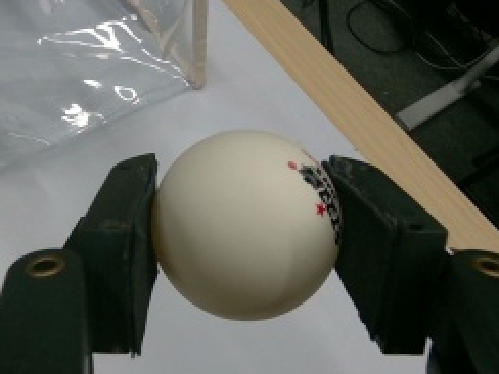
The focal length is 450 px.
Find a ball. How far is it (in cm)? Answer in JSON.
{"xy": [244, 223], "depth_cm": 7.6}
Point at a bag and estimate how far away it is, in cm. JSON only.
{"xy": [7, 33], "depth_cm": 37.4}
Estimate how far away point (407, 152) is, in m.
0.464
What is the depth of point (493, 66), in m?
1.457
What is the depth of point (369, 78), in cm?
148.1
